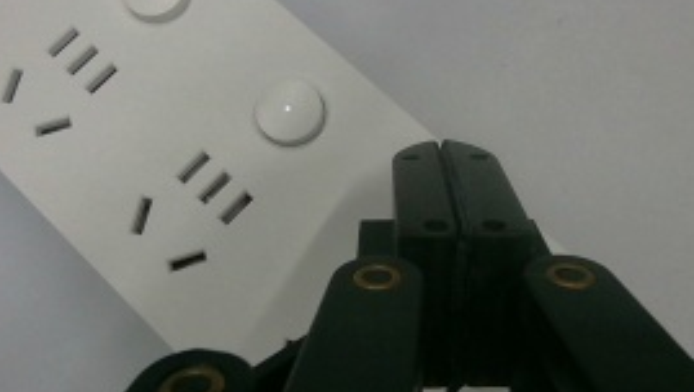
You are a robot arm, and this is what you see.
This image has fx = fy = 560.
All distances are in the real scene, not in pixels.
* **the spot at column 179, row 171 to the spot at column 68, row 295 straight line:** 5.5 cm
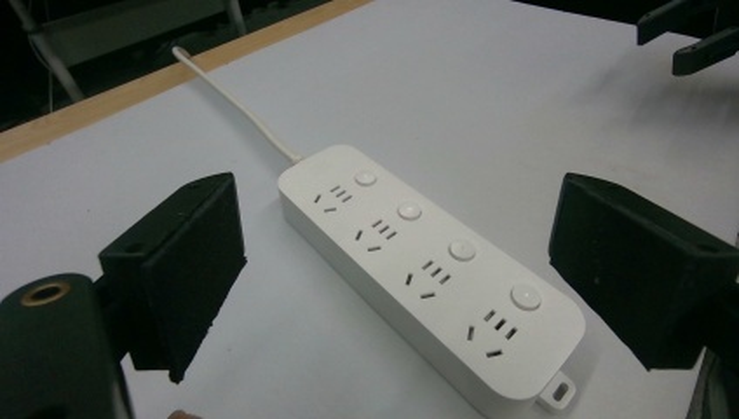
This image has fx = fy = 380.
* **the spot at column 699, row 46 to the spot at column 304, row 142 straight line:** 32.3 cm
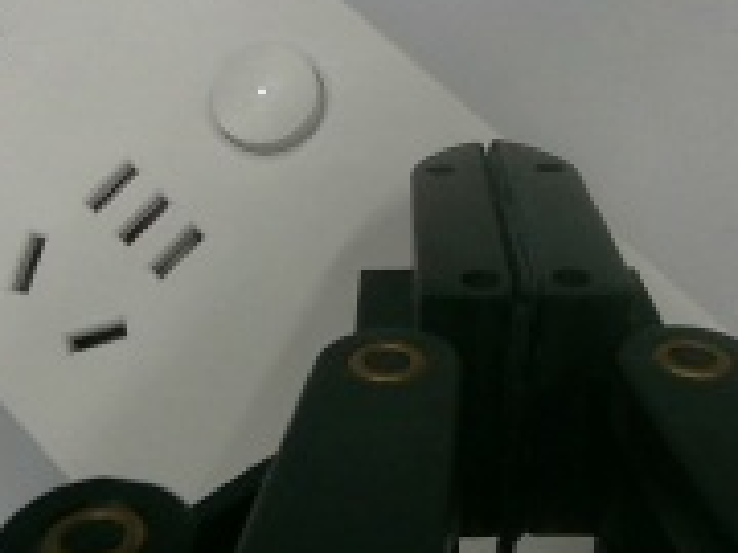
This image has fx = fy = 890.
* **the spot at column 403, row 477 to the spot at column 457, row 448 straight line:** 0.6 cm
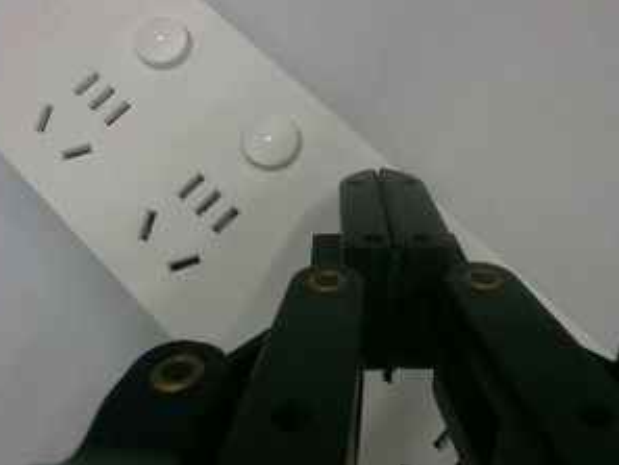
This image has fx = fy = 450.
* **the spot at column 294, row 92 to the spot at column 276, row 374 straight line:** 8.4 cm
